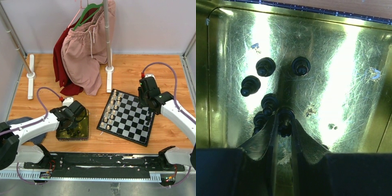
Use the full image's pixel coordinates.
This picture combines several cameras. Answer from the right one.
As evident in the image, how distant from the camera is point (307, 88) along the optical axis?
0.156 m

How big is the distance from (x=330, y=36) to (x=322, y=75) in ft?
0.103

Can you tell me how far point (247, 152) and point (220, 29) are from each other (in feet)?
0.357

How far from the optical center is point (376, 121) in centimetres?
16.8

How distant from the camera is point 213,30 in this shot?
0.139m

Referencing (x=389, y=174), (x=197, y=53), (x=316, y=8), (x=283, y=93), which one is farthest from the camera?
(x=283, y=93)

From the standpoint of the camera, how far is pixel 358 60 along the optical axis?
149mm

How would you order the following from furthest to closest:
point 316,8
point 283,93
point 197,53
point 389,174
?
1. point 283,93
2. point 197,53
3. point 316,8
4. point 389,174

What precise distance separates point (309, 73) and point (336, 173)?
0.410 feet

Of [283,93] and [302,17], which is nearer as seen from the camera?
[302,17]

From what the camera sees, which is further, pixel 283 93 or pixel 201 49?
pixel 283 93

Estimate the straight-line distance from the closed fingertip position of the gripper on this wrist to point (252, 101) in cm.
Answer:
3.6

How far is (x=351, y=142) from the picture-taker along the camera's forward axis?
0.175 metres

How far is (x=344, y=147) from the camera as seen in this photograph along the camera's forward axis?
177mm

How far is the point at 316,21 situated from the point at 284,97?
6.8 centimetres

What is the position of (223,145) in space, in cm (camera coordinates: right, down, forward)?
(-7.1, 4.8, 17.5)

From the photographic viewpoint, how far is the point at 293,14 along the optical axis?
133 mm

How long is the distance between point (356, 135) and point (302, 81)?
2.97 inches

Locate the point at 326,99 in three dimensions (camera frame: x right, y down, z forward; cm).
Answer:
(2.8, 0.1, 16.0)

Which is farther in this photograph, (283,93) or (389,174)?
(283,93)

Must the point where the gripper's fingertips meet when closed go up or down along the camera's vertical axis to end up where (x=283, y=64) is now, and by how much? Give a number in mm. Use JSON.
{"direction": "up", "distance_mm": 48}

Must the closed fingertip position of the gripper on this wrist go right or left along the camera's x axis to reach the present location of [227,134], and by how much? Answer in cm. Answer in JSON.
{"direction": "left", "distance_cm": 5.8}

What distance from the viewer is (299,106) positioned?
0.531 feet

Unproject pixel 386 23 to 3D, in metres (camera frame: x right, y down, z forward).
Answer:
(0.048, -0.039, 0.094)

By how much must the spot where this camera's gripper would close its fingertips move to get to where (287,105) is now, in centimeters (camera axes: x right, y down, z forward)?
(0.2, -1.3, 1.2)

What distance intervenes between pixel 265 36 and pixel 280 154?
0.372 feet

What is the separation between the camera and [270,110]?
0.501 ft
